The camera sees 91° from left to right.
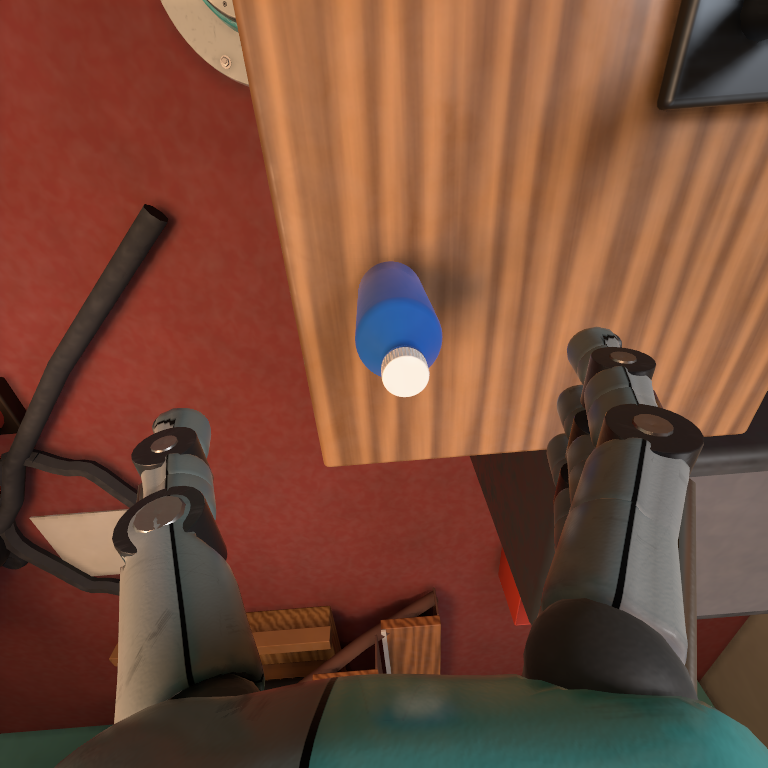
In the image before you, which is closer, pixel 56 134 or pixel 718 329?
pixel 718 329

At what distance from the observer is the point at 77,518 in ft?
5.62

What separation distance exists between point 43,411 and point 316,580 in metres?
1.48

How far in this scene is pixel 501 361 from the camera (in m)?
0.53

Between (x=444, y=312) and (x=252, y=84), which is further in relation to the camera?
(x=444, y=312)

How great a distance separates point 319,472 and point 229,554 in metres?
0.74

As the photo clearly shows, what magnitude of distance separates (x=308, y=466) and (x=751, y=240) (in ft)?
4.95

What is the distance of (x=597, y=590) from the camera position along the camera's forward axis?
0.04 metres

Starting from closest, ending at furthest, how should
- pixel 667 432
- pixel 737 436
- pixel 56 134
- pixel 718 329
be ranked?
pixel 667 432
pixel 718 329
pixel 737 436
pixel 56 134

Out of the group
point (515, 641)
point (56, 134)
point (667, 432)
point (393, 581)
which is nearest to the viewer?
point (667, 432)

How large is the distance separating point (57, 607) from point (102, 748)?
296.3 cm

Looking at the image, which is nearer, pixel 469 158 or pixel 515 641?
pixel 469 158

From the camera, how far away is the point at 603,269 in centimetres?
46.6

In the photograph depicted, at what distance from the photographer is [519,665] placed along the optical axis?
263.0cm

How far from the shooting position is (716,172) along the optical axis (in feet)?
1.37

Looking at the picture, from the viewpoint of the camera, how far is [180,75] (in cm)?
95.5

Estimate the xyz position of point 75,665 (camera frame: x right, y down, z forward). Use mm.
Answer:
(-1974, 1801, 2384)

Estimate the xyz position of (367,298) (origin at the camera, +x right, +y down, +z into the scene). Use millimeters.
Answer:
(-16, -81, 355)

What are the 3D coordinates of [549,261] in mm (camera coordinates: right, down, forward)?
(204, -151, 458)

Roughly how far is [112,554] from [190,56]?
2.09 meters

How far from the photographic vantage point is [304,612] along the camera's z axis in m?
2.13

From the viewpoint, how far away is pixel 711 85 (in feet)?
1.18

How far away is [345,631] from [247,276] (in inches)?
86.38
